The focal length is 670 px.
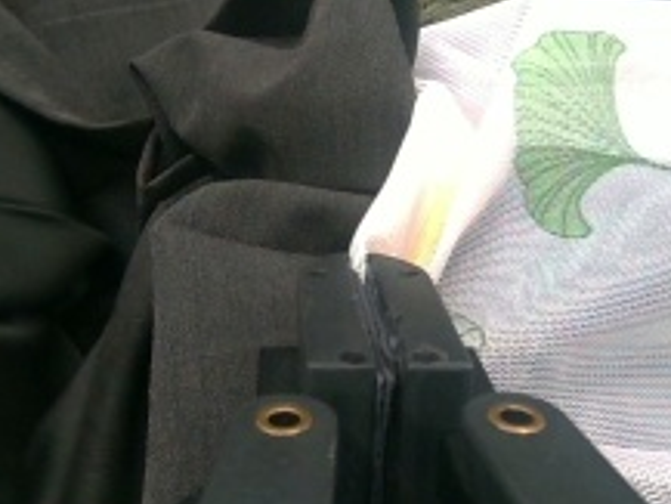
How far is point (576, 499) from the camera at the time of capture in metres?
0.06

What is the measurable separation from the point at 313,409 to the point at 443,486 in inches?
0.75

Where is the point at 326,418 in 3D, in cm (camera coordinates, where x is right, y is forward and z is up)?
(-0.1, 7.2, -1.8)

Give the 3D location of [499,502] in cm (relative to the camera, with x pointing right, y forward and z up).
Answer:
(1.5, 6.2, -2.3)

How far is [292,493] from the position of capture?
6.0cm

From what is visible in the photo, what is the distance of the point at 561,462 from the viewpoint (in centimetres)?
6.5

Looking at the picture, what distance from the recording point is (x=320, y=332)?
89 millimetres

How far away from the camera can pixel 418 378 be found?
8.1cm

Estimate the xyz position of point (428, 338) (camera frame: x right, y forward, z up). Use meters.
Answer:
(0.012, 0.088, -0.011)

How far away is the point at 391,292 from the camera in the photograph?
0.10 m

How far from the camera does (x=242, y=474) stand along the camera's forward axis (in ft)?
0.20

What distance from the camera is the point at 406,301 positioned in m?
0.10

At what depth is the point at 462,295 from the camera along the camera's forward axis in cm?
17.5
